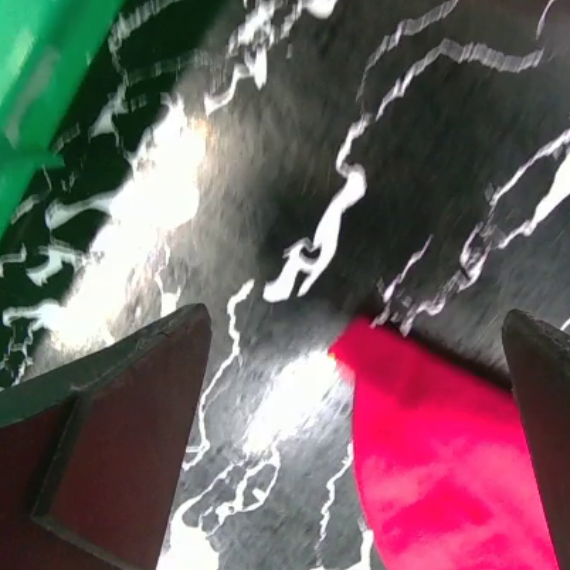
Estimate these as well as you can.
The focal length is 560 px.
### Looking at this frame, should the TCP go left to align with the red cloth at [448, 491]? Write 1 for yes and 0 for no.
0

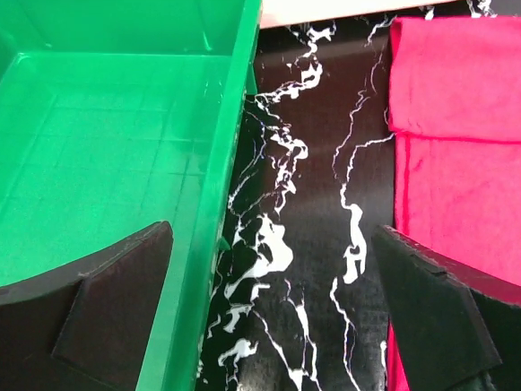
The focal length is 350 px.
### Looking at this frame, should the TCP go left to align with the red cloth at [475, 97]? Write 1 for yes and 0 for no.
0

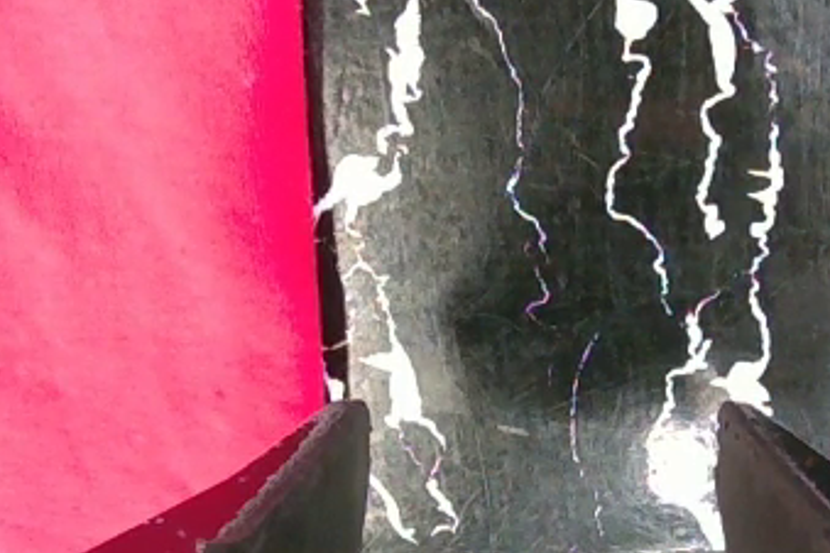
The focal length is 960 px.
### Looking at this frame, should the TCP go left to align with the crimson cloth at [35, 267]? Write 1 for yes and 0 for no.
1

